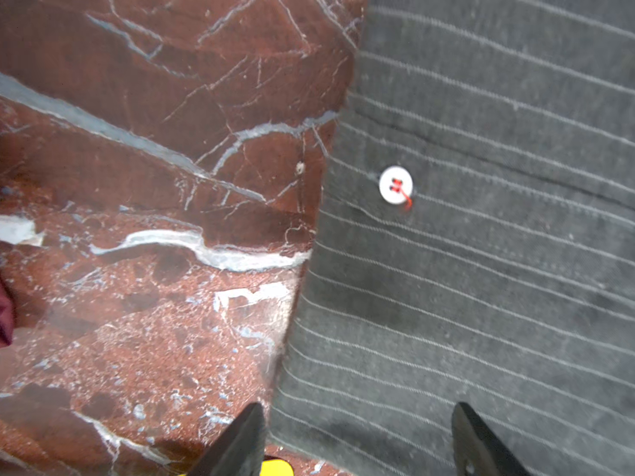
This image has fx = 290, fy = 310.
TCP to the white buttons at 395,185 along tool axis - 57 mm
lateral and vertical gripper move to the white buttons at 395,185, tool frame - 17 mm right, 59 mm up
